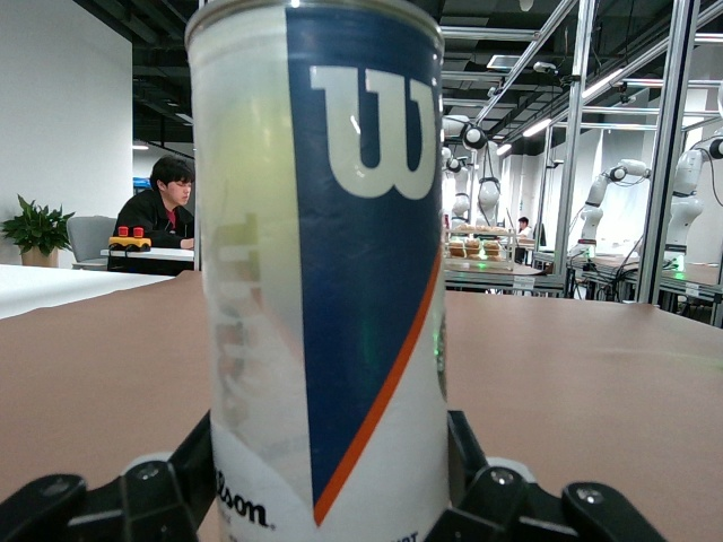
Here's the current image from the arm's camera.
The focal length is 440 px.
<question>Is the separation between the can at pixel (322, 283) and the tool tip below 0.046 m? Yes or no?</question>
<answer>no</answer>
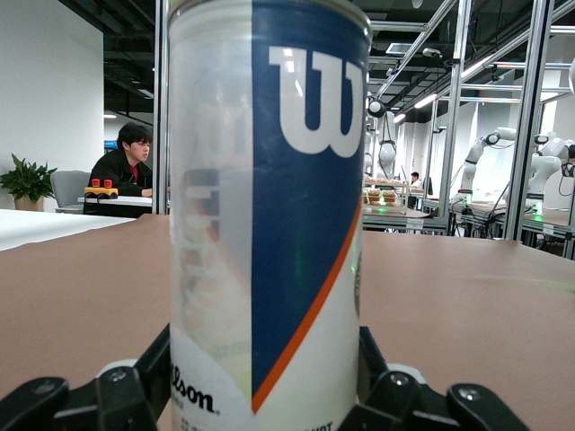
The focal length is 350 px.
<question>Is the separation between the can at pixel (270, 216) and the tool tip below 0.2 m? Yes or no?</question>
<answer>yes</answer>
